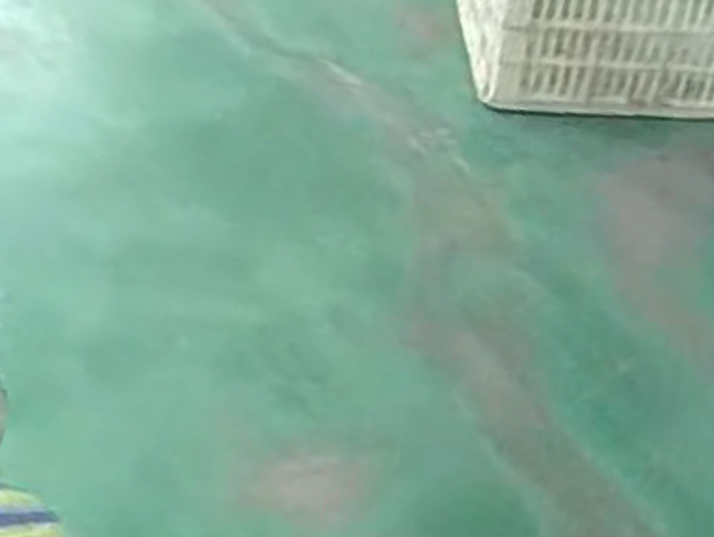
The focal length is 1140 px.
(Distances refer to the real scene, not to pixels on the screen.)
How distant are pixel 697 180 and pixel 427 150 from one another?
0.874 ft

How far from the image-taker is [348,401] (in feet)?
2.829

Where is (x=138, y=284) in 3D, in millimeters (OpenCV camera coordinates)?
(-186, 13, 981)

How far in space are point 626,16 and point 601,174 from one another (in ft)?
0.515

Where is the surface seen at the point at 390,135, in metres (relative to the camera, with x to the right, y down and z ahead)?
(0.033, -0.132, 1.121)

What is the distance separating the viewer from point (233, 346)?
918 millimetres

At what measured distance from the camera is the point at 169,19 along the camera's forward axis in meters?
1.334

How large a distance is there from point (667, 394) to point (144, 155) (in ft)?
1.787

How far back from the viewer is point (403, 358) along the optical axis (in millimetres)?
899

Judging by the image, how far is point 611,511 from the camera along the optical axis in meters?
0.800

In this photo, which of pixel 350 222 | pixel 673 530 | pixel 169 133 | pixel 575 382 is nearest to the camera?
pixel 673 530

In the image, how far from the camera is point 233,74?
3.900ft

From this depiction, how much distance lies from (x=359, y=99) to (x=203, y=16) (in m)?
0.268

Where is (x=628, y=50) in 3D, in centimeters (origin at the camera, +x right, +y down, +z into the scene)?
(26.9, -21.7, 111.1)

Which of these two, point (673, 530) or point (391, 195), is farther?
point (391, 195)

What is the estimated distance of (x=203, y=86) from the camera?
1.181 m

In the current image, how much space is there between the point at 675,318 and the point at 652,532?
231mm

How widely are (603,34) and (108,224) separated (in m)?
0.508

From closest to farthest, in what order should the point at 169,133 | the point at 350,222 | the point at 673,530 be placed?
the point at 673,530
the point at 350,222
the point at 169,133

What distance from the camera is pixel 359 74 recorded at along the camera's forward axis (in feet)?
3.920

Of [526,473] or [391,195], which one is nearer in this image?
[526,473]

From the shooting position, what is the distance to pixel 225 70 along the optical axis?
1.200 metres

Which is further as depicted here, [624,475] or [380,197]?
[380,197]
